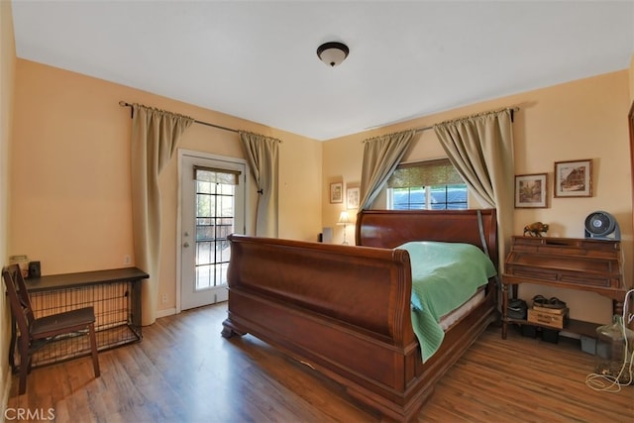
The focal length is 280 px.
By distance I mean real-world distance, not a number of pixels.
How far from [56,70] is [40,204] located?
138cm

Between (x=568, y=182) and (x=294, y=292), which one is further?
(x=568, y=182)

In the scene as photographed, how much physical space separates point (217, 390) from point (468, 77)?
377 centimetres

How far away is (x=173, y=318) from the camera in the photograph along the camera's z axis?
352 cm

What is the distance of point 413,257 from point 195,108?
11.4 ft

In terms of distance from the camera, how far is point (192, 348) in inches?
108

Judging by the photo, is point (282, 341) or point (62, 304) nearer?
point (282, 341)

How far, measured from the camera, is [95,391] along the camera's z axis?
208cm

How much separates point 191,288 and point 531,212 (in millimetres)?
4413

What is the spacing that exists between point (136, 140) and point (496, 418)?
4.21 m

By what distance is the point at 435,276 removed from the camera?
2.29m

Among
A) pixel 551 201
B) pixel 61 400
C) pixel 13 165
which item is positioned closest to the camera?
pixel 61 400

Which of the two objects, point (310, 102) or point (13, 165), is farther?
point (310, 102)

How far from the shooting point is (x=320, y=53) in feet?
8.14

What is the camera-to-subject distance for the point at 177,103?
12.2ft

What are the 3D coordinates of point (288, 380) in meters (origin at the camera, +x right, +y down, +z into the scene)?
(-0.22, 1.34, 2.22)

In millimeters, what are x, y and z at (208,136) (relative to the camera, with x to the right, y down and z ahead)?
(-1556, -1080, 4016)

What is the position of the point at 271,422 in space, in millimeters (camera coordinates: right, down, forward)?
(-286, 1339, 1776)

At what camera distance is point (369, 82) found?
10.3ft

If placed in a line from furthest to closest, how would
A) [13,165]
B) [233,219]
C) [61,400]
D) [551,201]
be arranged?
[233,219] > [551,201] > [13,165] > [61,400]

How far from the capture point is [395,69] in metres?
2.85

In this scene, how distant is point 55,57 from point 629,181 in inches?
226

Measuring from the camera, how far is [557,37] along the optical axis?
2.32 meters
